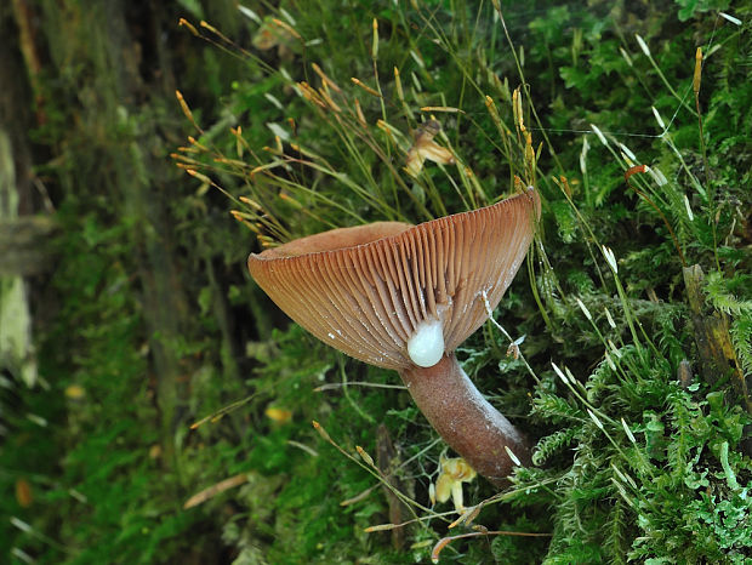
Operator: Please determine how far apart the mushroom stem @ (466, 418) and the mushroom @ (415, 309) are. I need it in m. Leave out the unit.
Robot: 0.019
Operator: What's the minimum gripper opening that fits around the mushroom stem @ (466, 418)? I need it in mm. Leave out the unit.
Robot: 7
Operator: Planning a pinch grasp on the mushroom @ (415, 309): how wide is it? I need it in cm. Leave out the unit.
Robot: 3.6
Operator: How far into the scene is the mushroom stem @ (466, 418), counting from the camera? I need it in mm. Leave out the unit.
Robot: 127
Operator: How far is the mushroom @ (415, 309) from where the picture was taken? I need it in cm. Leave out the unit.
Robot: 11.7
